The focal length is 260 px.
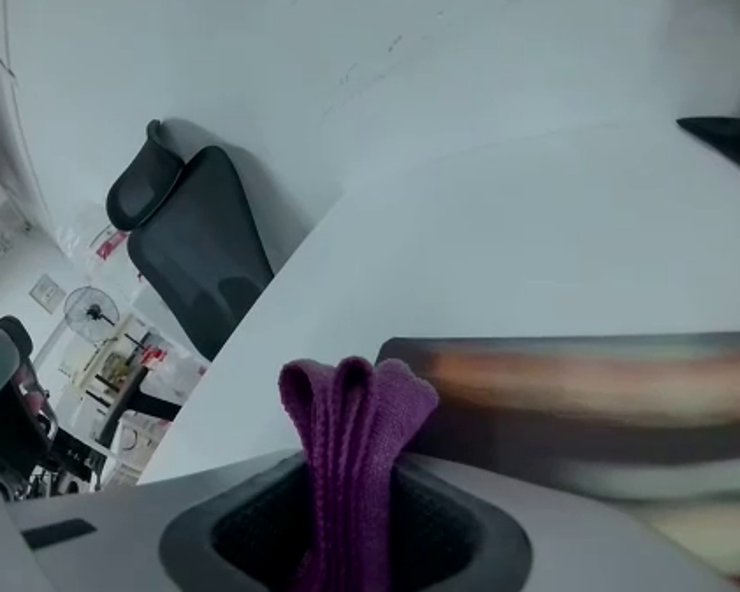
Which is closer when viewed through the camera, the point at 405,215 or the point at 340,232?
the point at 405,215

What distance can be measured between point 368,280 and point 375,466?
0.180 metres

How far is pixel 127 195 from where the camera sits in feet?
1.847

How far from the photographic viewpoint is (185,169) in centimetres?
51.0

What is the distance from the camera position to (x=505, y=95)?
11.09 inches

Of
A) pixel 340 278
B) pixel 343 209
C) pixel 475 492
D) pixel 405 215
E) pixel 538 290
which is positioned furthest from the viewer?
pixel 343 209

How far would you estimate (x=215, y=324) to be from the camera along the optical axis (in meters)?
0.719

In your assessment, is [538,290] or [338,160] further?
[338,160]

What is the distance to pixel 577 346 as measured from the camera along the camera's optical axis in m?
0.111

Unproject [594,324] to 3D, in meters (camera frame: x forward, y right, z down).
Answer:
(0.116, 0.118, 0.013)

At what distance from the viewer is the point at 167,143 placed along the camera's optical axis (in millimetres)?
535

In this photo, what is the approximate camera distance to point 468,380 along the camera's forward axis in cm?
12.8

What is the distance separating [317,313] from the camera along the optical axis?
0.247 m

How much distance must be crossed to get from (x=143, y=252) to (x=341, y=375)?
90.1 centimetres

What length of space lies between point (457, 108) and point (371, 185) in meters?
0.185

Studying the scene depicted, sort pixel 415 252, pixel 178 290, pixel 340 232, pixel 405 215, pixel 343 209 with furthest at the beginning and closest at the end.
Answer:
pixel 178 290 → pixel 343 209 → pixel 340 232 → pixel 405 215 → pixel 415 252

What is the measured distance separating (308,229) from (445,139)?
0.363 metres

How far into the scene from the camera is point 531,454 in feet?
0.294

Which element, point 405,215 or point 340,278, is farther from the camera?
point 405,215

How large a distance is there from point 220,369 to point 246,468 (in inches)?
8.70

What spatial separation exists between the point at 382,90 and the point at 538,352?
1.289 feet

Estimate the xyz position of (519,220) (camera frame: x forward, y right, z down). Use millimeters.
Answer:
(202, 122, -63)

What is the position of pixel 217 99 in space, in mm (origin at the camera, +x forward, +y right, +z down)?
(416, -292, -394)
